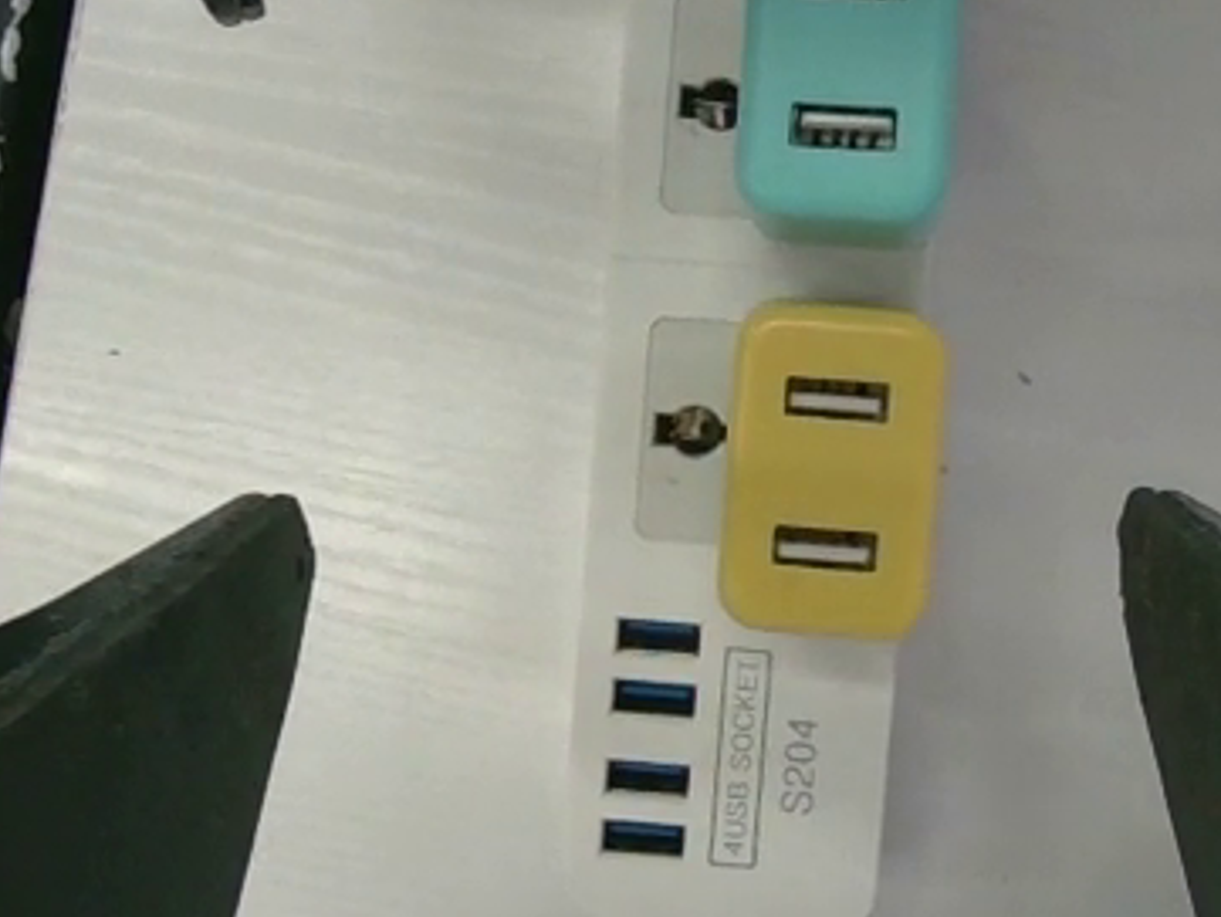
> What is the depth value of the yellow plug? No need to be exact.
17 centimetres
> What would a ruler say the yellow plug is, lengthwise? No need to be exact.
4 centimetres
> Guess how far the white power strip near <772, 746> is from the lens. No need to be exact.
22 centimetres
